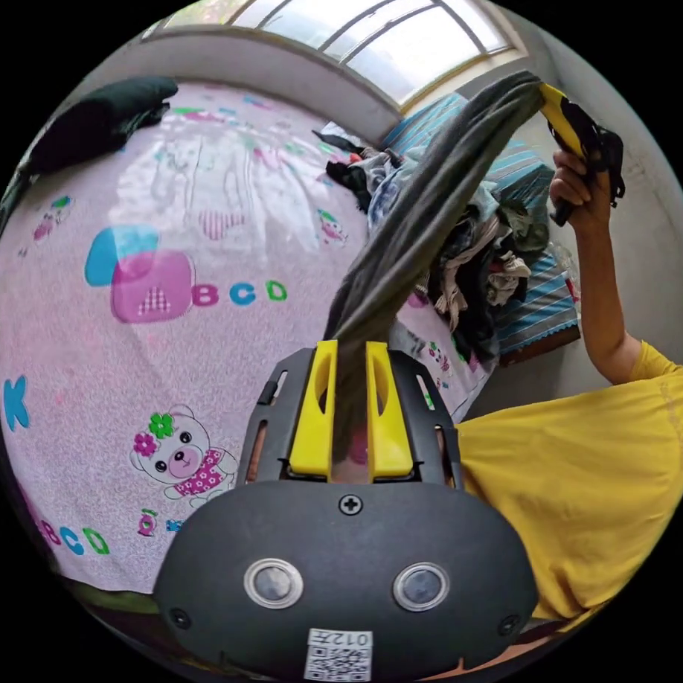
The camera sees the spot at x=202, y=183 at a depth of 0.420 m.
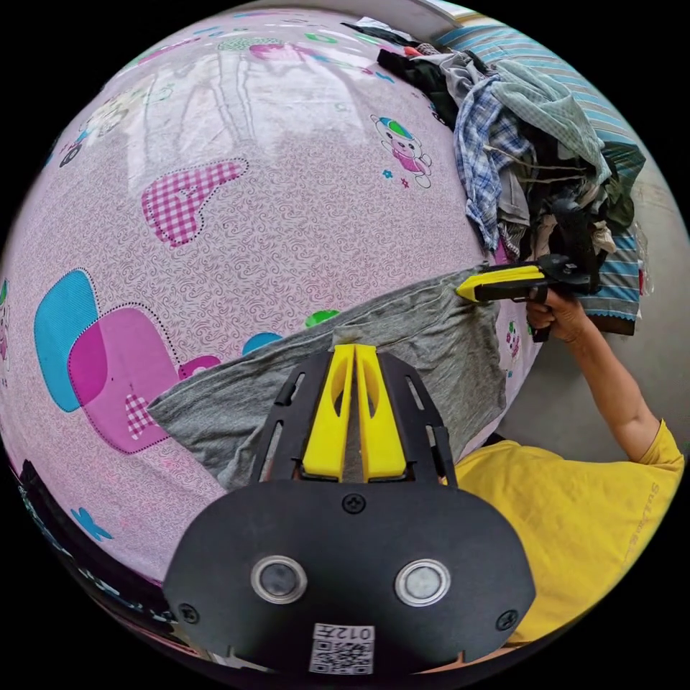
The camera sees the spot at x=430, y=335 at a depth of 0.312 m.
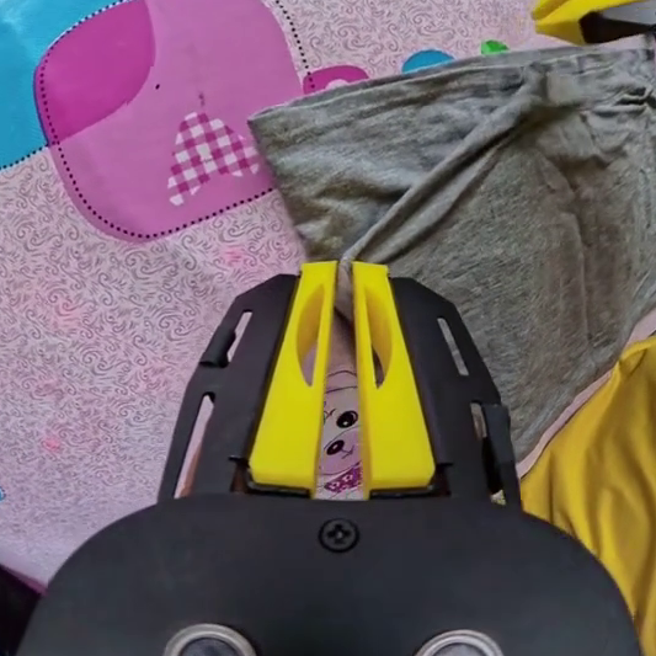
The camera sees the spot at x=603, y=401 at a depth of 0.471 m.
